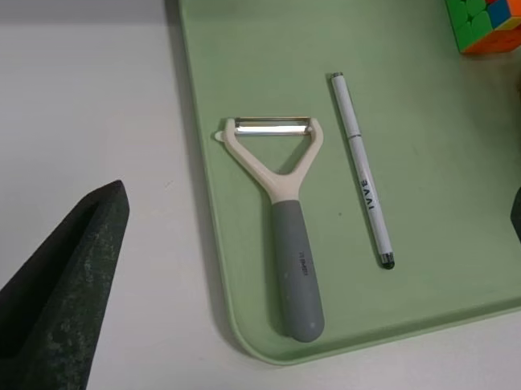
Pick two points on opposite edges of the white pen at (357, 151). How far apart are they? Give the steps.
True size ≈ 14.0 cm
Edge pixels: (336, 72), (389, 268)
Size in the image = √((389 − 336)² + (268 − 72)²) = 203 px
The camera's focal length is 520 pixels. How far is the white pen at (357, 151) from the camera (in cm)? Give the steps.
Distance = focal length × true size ÷ size in the image = 520 × 14.0 ÷ 203 = 35.9 cm
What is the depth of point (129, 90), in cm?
31.9
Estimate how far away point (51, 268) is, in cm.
9.2
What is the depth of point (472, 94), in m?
0.405
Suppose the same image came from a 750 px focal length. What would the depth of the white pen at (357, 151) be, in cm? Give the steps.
Distance = focal length × true size ÷ size in the image = 750 × 14.0 ÷ 203 = 51.7 cm
